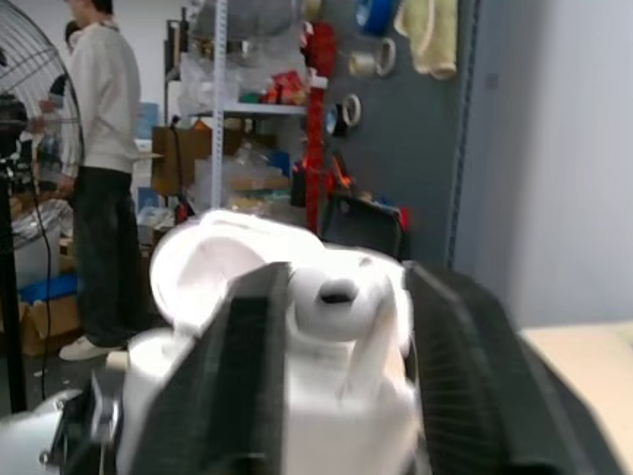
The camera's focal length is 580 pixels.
**Question:** Distance from camera to the spot at pixel column 570, row 424: does it exceed 4 centimeters?
a: Yes b: No
**Answer:** a

**Question:** Can you tell how far the spot at pixel column 585, row 227 is from the camera?
a: 52.5 centimeters b: 28.1 centimeters c: 182.8 centimeters d: 98.0 centimeters
**Answer:** d

**Question:** What's the camera's distance to the spot at pixel column 578, row 231?
a: 99.2 centimeters b: 52.7 centimeters
**Answer:** a

